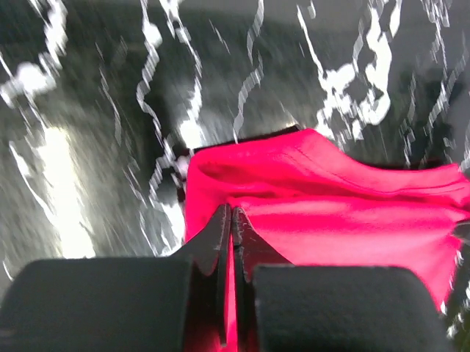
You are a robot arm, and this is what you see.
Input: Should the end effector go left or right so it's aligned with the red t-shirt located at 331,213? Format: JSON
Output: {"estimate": "right"}
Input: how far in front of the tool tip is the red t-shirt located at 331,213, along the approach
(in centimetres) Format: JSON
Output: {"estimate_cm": 2.4}
